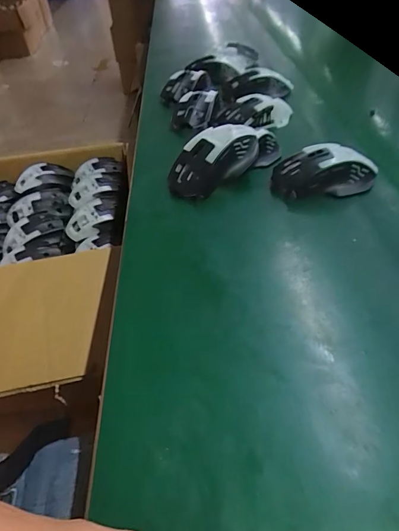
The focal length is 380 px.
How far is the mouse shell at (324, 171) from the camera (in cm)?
41.7
